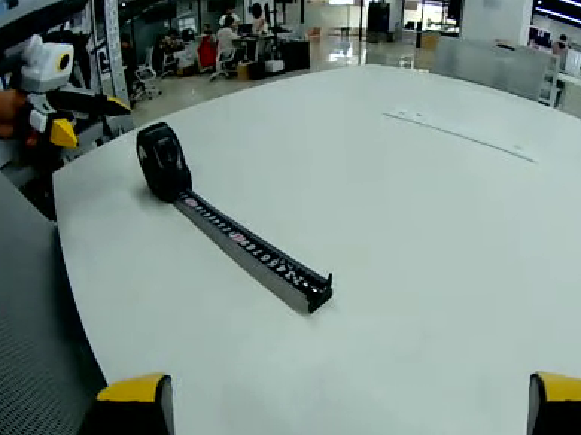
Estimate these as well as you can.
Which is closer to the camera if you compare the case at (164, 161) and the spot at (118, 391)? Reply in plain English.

Looking at the case at (164, 161) and the spot at (118, 391), the camera sits closer to the spot at (118, 391).

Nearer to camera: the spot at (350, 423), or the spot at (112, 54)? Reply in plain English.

From the camera's viewpoint, the closer of the spot at (350, 423) and the spot at (112, 54) is the spot at (350, 423).

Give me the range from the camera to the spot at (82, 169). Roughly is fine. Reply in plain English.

The image puts the spot at (82, 169) at a depth of 528 mm.

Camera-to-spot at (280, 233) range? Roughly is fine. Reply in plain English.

The spot at (280, 233) has a depth from the camera of 298 mm.

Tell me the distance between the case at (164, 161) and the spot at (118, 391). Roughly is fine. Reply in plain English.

Going straight from the case at (164, 161) to the spot at (118, 391) covers 315 mm.

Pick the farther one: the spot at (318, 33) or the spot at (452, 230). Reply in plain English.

Between the spot at (318, 33) and the spot at (452, 230), the greater distance from the camera belongs to the spot at (318, 33).

